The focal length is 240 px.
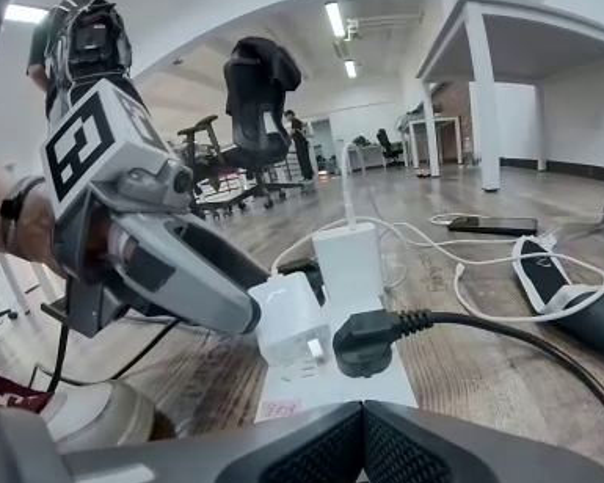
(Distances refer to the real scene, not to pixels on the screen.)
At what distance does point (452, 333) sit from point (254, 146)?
172.0cm

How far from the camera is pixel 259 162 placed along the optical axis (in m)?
1.75

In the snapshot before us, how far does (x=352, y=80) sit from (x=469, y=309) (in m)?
6.46

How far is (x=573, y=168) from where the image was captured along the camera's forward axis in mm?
921

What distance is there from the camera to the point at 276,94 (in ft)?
5.40

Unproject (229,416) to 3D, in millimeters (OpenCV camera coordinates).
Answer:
(-61, 126, 150)

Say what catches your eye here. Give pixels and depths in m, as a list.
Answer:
- black plug (369, 341): 0.115 m

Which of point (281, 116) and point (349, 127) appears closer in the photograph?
point (281, 116)

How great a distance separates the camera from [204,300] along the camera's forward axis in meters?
0.13

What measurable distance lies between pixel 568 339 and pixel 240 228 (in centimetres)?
115.2

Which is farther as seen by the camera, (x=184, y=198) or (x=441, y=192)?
(x=441, y=192)

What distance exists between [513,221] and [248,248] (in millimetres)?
642

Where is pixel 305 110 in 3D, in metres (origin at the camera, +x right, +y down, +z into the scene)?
(-0.037, -3.172, 5.634)

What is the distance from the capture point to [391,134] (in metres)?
5.34

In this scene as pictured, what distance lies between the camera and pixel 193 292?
13.1cm

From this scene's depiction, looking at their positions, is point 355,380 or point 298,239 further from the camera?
point 298,239

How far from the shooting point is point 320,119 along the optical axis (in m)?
5.57

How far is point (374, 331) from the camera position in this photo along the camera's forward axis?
4.52 inches
